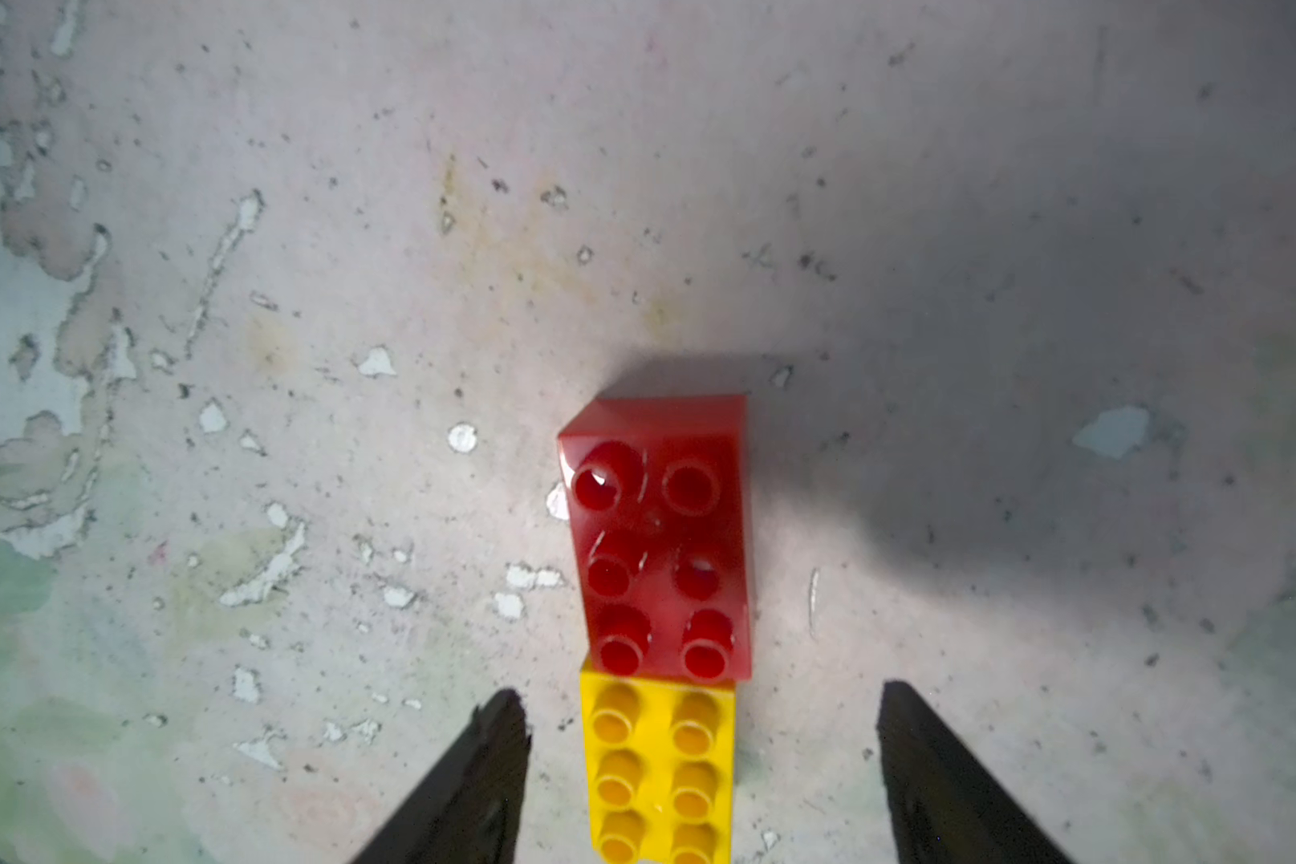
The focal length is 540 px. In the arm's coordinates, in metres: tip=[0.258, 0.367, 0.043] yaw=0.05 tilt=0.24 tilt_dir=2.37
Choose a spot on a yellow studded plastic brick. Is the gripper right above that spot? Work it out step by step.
Yellow studded plastic brick: at (663, 768)
Going straight down, the gripper lands at: (696, 677)
Offset right in the image ≈ -0.007 m
Offset up in the image ≈ -0.026 m
Image right, in the arm's axes = (cos(yaw), sin(yaw)) = (cos(0.05), sin(0.05)) = (0.999, 0.050)
Image up, in the arm's axes = (-sin(yaw), cos(yaw)) = (-0.050, 0.999)
Move = offset right × image right + offset up × image up = -0.007 × (0.999, 0.050) + (-0.026) × (-0.050, 0.999) = (-0.006, -0.026) m
Target = tip + move = (0.258, 0.367) + (-0.006, -0.026) = (0.252, 0.341) m
Distance to move = √((-0.006)² + (-0.026)²) = 0.027 m
Lined up (within 0.02 m)? 0.027 ≥ 0.02, so no
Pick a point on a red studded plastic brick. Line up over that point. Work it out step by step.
Red studded plastic brick: at (663, 544)
Going straight down, the gripper lands at: (696, 677)
Offset right in the image ≈ -0.006 m
Offset up in the image ≈ 0.024 m
Image right, in the arm's axes = (cos(yaw), sin(yaw)) = (cos(0.05), sin(0.05)) = (0.999, 0.050)
Image up, in the arm's axes = (-sin(yaw), cos(yaw)) = (-0.050, 0.999)
Move = offset right × image right + offset up × image up = -0.006 × (0.999, 0.050) + 0.024 × (-0.050, 0.999) = (-0.007, 0.024) m
Target = tip + move = (0.258, 0.367) + (-0.007, 0.024) = (0.251, 0.391) m
Distance to move = √((-0.007)² + 0.024²) = 0.025 m
Lined up before the move (within 0.02 m)? 0.025 ≥ 0.02, so no
